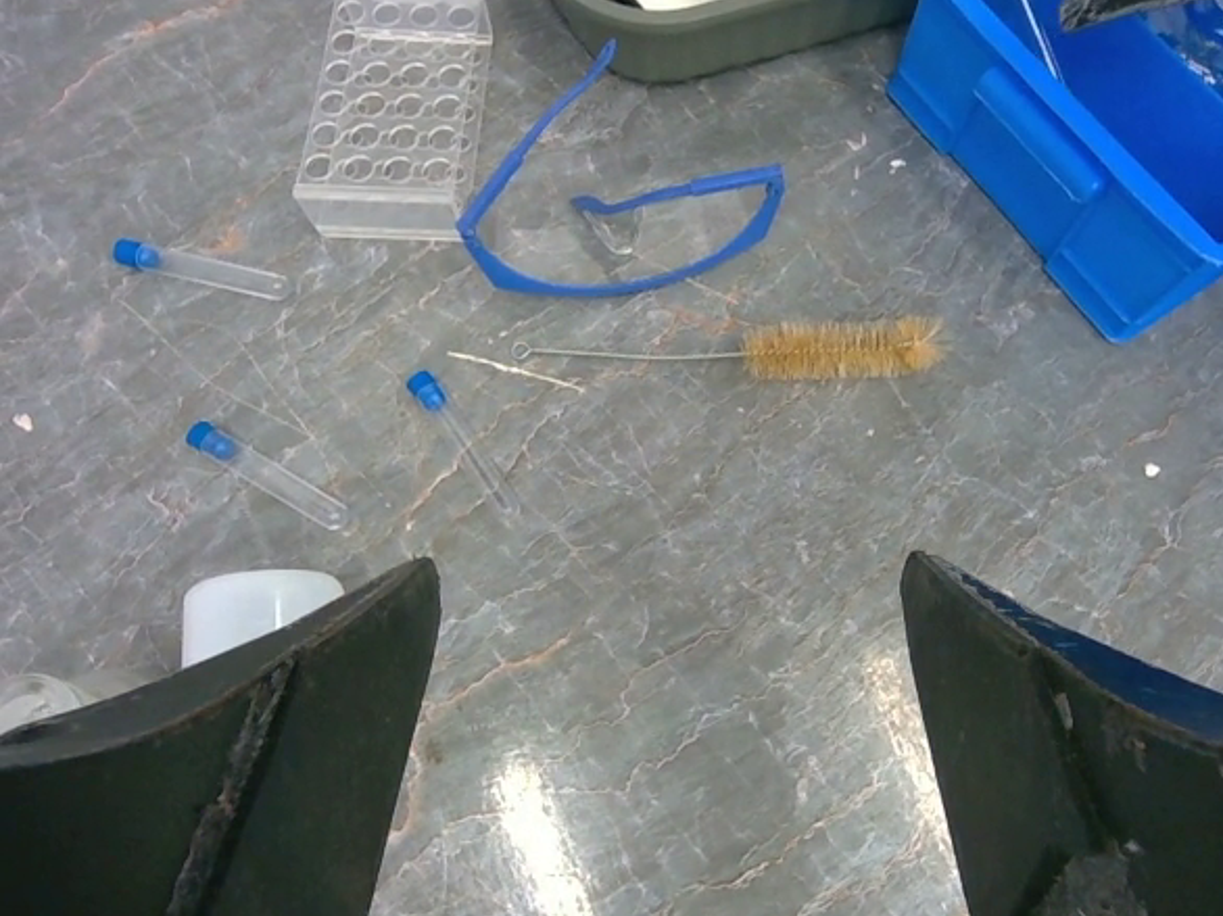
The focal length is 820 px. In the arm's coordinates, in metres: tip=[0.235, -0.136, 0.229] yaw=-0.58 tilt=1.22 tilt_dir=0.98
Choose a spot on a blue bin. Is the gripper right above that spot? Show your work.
Blue bin: pixel (1148, 184)
Going straight down, the gripper lands at: (667, 686)
Gap right in the picture ≈ 0.200 m
Gap up in the picture ≈ 0.193 m
Picture right, in the arm's axes = (cos(yaw), sin(yaw)) = (cos(-0.58), sin(-0.58)) = (0.836, -0.548)
Picture up, in the arm's axes = (-sin(yaw), cos(yaw)) = (0.548, 0.836)
Move = gap right × picture right + gap up × picture up = 0.200 × (0.836, -0.548) + 0.193 × (0.548, 0.836) = (0.273, 0.052) m
New position = tip + move = (0.235, -0.136) + (0.273, 0.052) = (0.508, -0.084) m
Length of the move = √(0.273² + 0.052²) = 0.278 m
Lined up (within 0.02 m)? 0.278 ≥ 0.02, so no
